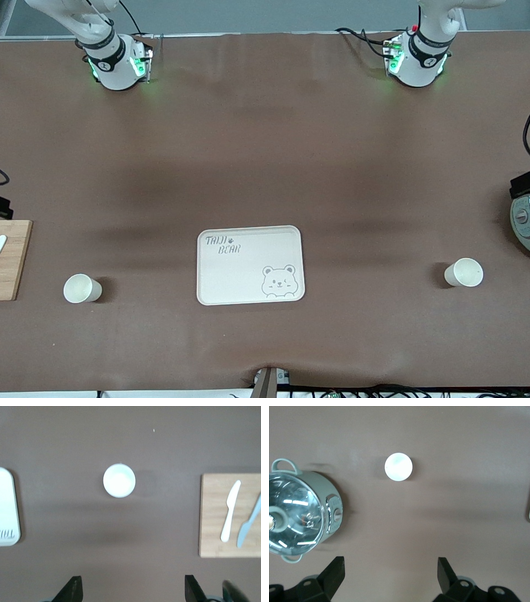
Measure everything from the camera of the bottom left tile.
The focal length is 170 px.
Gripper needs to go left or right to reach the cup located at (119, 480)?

Relative to the gripper, the cup located at (119, 480) is on the left.

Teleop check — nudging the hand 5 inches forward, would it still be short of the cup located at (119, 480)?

Yes

